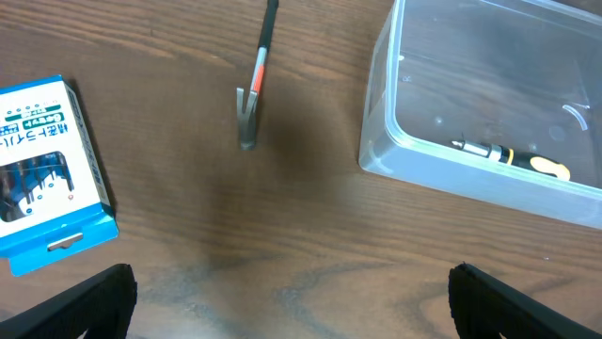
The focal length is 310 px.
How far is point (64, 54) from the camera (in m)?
0.289
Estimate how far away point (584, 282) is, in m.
0.304
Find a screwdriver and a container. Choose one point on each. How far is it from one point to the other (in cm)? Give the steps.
Screwdriver: pixel (528, 160), depth ≈ 31.1 cm
Container: pixel (485, 70), depth ≈ 37.2 cm
Offset across the image ≈ 11.3 cm
Depth offset = 37.2 - 31.1 = 6.1 cm
Total distance = sqrt(offset across the image^2 + depth offset^2) = sqrt(11.3^2 + 6.1^2) = 12.8 cm
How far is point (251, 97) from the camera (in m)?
0.265
